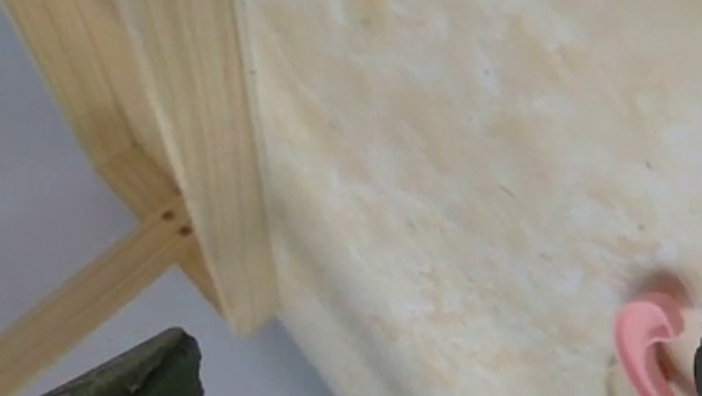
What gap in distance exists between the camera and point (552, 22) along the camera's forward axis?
22.9cm

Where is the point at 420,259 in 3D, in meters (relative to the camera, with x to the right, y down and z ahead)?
(0.037, 0.032, 0.430)

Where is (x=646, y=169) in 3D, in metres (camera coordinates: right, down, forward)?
(0.086, -0.009, 0.233)

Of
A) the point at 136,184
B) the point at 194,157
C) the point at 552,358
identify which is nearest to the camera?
the point at 552,358

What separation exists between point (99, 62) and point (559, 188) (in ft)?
1.797

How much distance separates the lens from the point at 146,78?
0.417 metres

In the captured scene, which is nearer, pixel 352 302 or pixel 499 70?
pixel 499 70

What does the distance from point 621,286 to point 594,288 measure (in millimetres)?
18

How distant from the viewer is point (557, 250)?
0.306 meters

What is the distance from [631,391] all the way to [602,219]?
0.321 feet

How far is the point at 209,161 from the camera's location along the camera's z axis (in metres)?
0.502

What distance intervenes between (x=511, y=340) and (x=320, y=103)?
148mm

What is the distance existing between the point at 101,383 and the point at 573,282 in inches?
8.99

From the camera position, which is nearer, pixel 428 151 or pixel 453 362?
pixel 428 151

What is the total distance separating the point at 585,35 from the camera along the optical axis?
0.221 m

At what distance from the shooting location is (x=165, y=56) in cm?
40.4

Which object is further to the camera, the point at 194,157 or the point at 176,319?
the point at 176,319

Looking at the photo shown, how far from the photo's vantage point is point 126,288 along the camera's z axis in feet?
2.565

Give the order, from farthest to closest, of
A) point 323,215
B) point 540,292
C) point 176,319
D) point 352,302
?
point 176,319 > point 352,302 > point 323,215 > point 540,292

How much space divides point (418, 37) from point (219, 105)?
195 millimetres

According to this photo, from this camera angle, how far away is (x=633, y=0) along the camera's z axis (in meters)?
0.198

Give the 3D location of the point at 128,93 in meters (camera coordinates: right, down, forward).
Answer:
(-0.182, -0.087, 0.737)

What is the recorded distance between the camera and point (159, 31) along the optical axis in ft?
1.273
